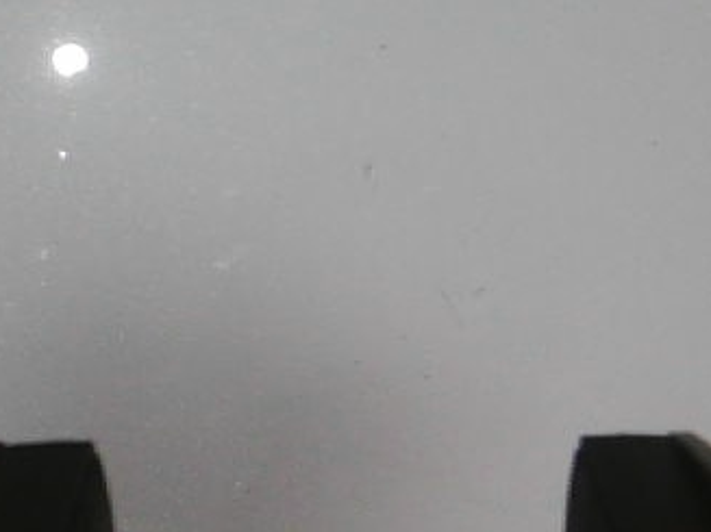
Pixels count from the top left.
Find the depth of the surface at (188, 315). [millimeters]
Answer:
380 mm
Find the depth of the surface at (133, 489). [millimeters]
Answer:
360 mm
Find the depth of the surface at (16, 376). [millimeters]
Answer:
372 mm
